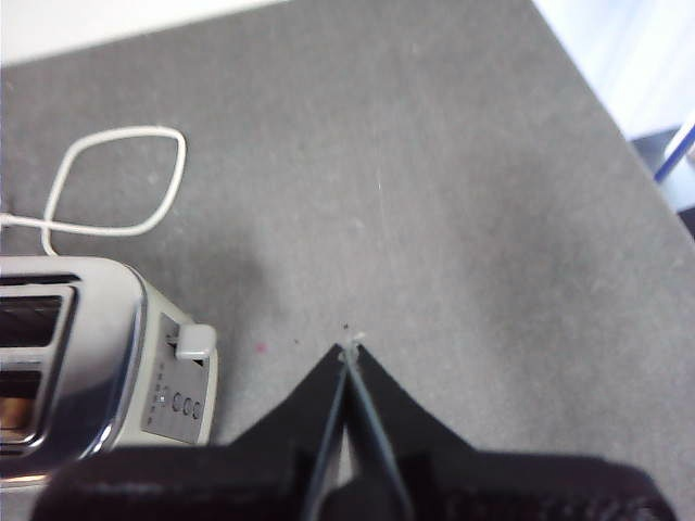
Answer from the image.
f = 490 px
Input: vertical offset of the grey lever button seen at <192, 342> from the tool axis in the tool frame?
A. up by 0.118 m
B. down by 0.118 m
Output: B.
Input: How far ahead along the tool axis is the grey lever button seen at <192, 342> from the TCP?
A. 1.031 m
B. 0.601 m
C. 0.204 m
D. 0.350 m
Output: C.
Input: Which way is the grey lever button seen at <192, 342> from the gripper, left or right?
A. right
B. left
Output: B.
